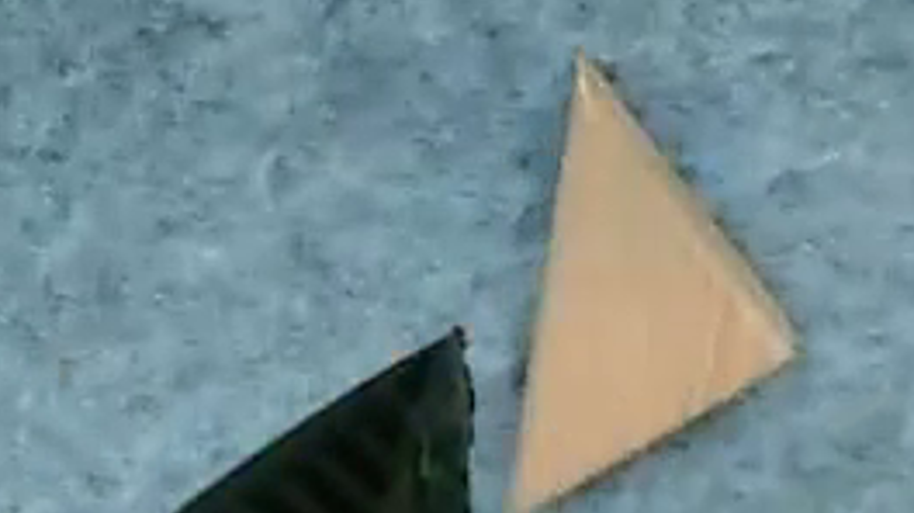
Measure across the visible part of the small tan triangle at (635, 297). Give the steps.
Actual size ≈ 2.4 cm
Edges: (542, 283), (789, 321)
Size in pixels = √((789 - 542)² + (321 - 283)²) = 250 px
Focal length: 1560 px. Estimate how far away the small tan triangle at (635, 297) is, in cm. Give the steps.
Depth = focal length · actual size / size in pixels = 1560 · 2.4 / 250 = 15.0 cm
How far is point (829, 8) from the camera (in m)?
0.15
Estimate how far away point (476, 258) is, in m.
0.16
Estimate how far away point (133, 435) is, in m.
0.17
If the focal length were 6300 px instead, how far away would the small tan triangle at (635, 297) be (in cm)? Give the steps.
Depth = focal length · actual size / size in pixels = 6300 · 2.4 / 250 = 60.5 cm
